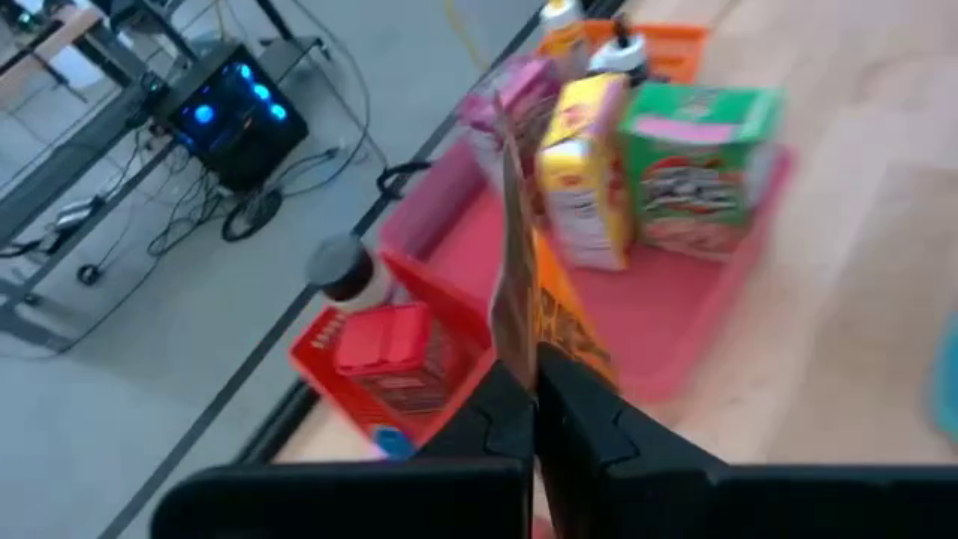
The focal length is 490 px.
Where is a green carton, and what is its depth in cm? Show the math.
Pixel: (692, 150)
Opposite edges: (624, 168), (767, 175)
Size in pixels = √((767 - 624)² + (175 - 168)²) = 143 px
Actual size ≈ 7.9 cm
Depth = focal length · actual size / size in pixels = 490 · 7.9 / 143 = 27.1 cm
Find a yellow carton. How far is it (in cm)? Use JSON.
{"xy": [586, 177], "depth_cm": 28.0}
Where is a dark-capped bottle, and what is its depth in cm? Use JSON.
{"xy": [342, 270], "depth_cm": 31.5}
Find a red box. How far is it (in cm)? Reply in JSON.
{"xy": [385, 345], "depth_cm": 30.7}
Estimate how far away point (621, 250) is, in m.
0.344
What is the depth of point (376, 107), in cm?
224.4
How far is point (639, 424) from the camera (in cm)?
6.7
